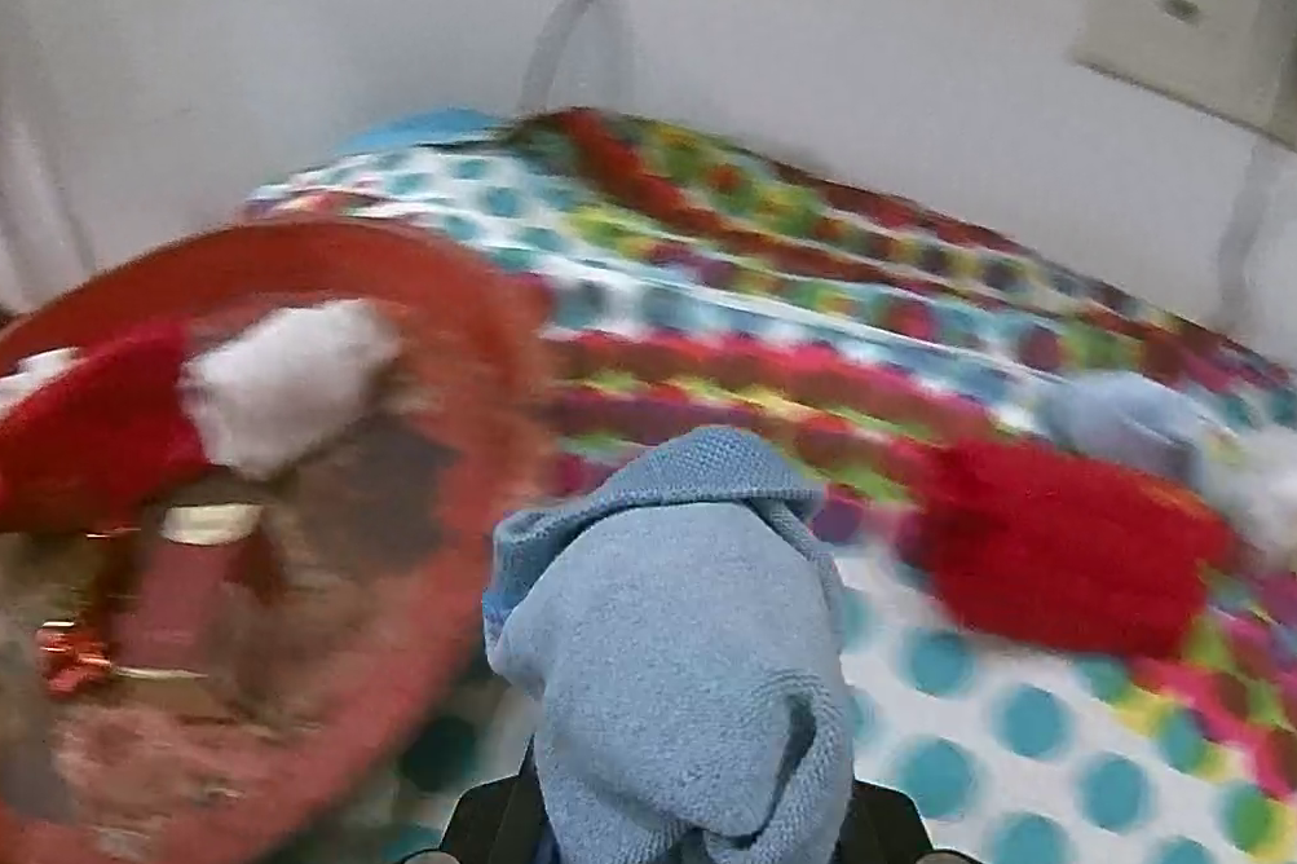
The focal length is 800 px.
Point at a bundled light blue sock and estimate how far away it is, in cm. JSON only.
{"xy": [664, 612], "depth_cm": 9.3}
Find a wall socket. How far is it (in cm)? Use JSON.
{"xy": [1209, 34], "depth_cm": 24.5}
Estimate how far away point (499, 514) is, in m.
0.208
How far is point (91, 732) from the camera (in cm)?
19.5
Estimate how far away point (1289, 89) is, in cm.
24.0
